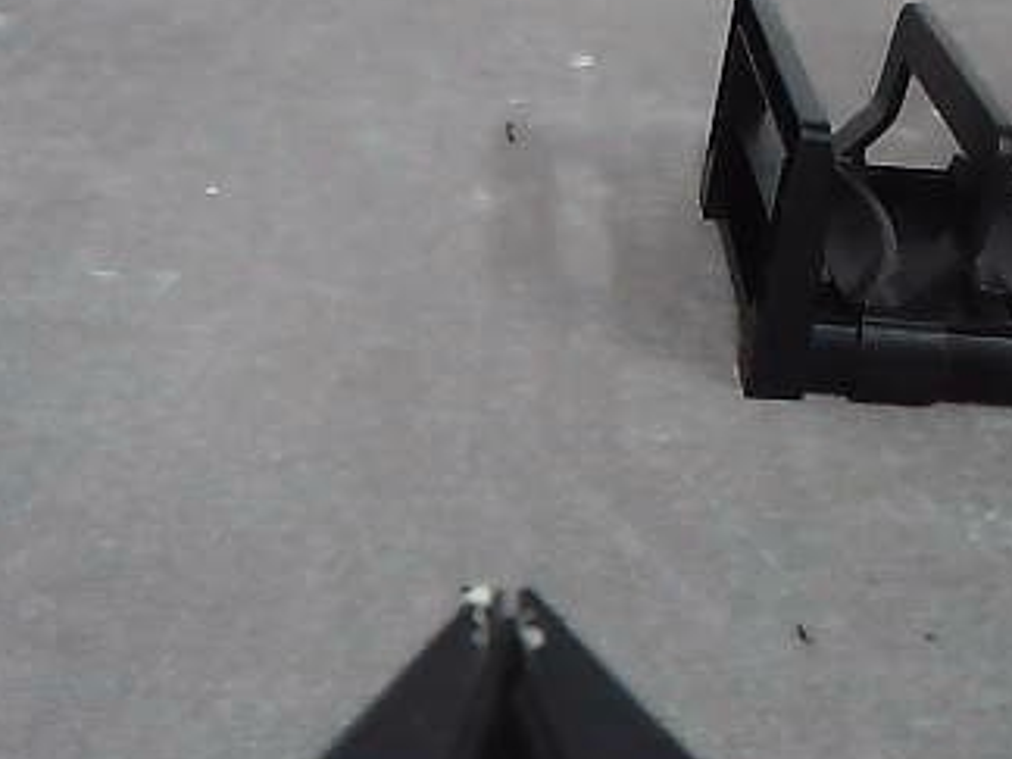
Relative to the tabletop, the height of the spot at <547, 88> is 0.0 cm.
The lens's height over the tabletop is 21.5 cm.
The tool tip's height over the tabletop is 12.3 cm.
